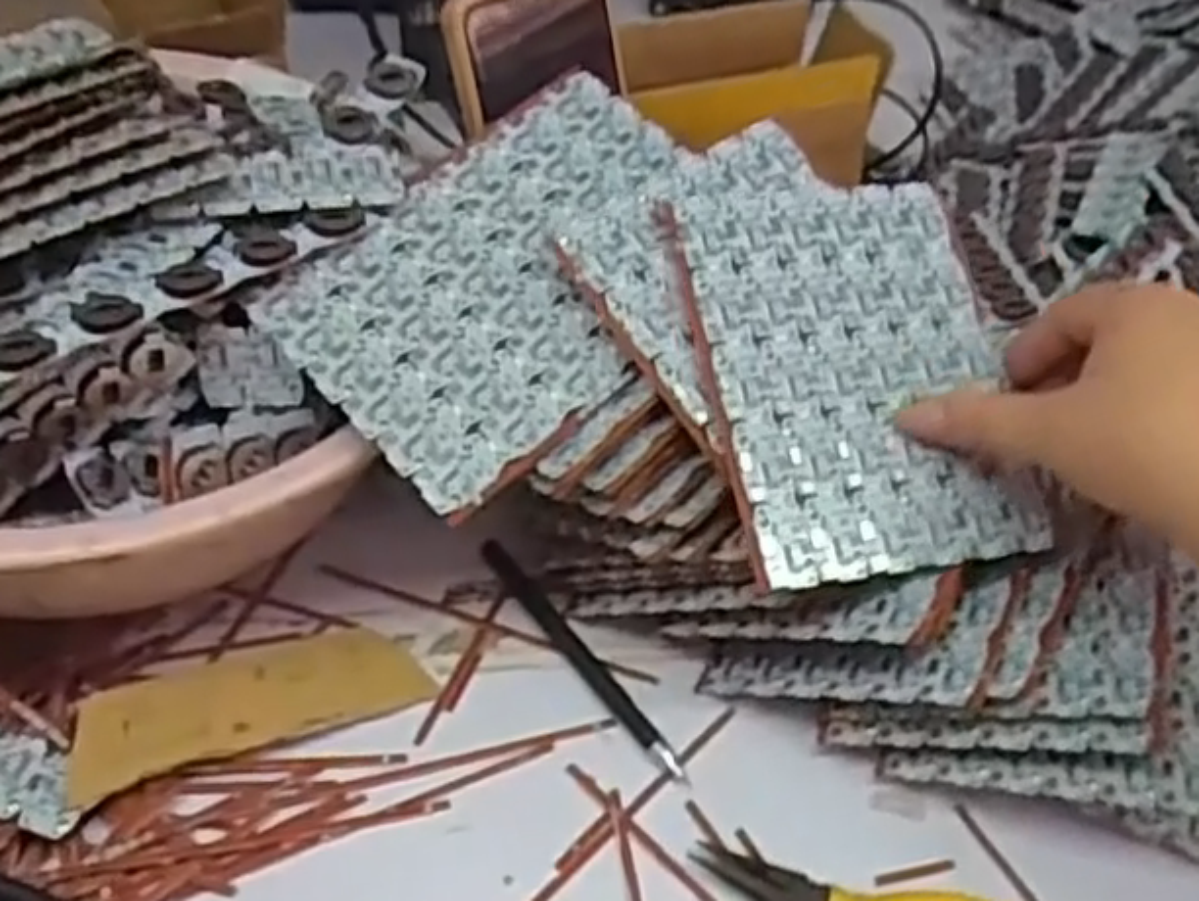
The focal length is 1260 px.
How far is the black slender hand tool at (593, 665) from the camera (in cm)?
48.9
